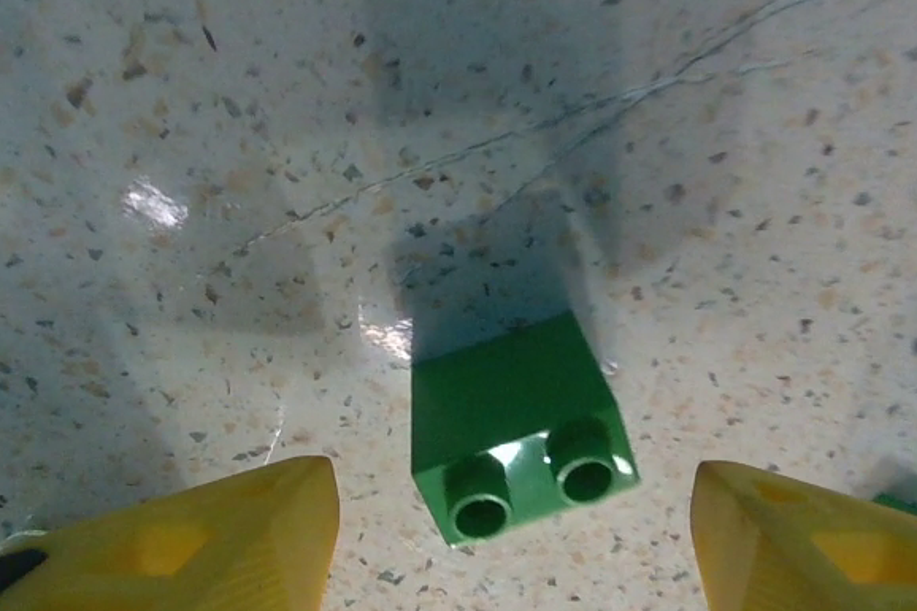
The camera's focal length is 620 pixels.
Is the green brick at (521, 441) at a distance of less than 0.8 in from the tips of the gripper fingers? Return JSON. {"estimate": true}
